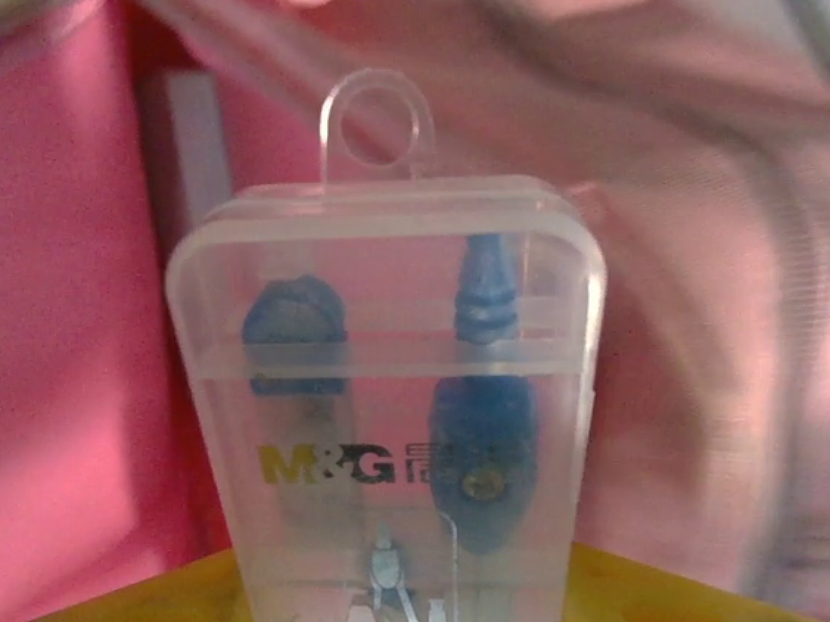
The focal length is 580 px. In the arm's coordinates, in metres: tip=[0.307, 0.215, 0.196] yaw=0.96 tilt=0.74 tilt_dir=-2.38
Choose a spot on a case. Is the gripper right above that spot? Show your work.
Case: pixel (385, 428)
Spot straight below the gripper: (404, 574)
Gap right in the picture ≈ 0.008 m (measured parallel to the ground, though from here the point appears left of the landing spot)
Gap up in the picture ≈ 0.032 m
Picture right, in the arm's axes = (cos(yaw), sin(yaw)) = (cos(0.96), sin(0.96)) = (0.574, 0.819)
Picture up, in the arm's axes = (-sin(yaw), cos(yaw)) = (-0.819, 0.574)
Move = gap right * picture right + gap up * picture up = 0.008 * (0.574, 0.819) + 0.032 * (-0.819, 0.574) = (-0.022, 0.025) m
Goal = tip + move = (0.307, 0.215) + (-0.022, 0.025) = (0.285, 0.240) m
Distance to move = sqrt((-0.022)^2 + 0.025^2) = 0.033 m
Lined up (within 0.02 m)? 0.033 >= 0.02, so no
